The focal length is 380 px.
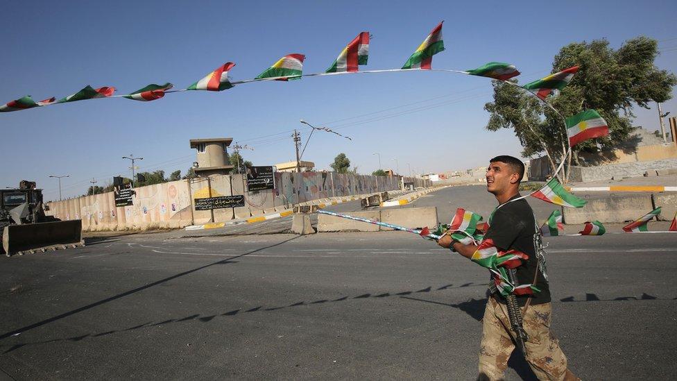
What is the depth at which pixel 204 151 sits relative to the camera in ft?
127

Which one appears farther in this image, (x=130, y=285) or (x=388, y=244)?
(x=388, y=244)

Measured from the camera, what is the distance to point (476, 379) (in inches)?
123

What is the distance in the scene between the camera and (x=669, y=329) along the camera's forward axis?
3.87m

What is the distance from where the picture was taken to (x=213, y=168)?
119 ft

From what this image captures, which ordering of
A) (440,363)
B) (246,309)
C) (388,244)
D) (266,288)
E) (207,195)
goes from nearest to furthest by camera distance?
(440,363), (246,309), (266,288), (388,244), (207,195)

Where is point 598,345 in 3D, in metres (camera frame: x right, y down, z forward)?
(2.50, 1.48, 3.65)

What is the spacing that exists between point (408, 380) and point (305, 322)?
1975 mm

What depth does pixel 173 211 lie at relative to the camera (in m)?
29.3

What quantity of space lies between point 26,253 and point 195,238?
22.7 ft

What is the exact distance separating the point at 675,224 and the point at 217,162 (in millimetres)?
38579

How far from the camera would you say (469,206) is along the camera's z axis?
802 inches

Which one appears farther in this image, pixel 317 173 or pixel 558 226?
pixel 317 173

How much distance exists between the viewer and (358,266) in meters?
8.51

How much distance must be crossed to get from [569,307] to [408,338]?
221 centimetres

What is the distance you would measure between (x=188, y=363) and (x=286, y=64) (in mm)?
4291

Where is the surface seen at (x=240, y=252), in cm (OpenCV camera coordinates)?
(-319, 203, 1234)

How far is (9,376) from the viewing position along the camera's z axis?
3.93 m

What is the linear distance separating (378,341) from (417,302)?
4.78ft

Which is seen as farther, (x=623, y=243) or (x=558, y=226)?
(x=623, y=243)

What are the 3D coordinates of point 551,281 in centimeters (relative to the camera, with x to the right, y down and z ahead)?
(334, 142, 596)

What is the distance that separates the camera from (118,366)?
395 centimetres

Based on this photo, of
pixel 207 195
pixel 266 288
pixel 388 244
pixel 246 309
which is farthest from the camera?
pixel 207 195
